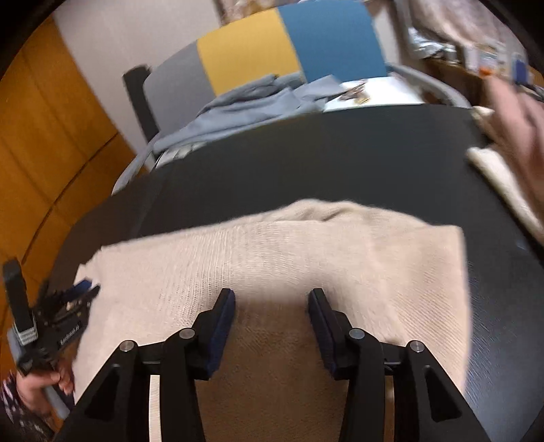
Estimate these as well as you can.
### Check whether the distance from the camera to the point at (x=327, y=393) is below 3cm. (Y/N)
N.

### Distance of the point at (x=327, y=352) from the lens?
7.2cm.

### Depth of the point at (x=241, y=290) from the viewer?
13.3cm.

### Which one is deeper in the image, the point at (x=126, y=197) or the point at (x=188, y=171)?
The point at (x=126, y=197).

### nearer the camera? the point at (x=317, y=82) or the point at (x=220, y=244)
The point at (x=220, y=244).

### What's the distance between the point at (x=327, y=352) and the point at (x=188, y=171)?
37.2cm.

### I want to know how far the point at (x=126, y=197) is from the point at (x=327, y=393).
55.8cm.

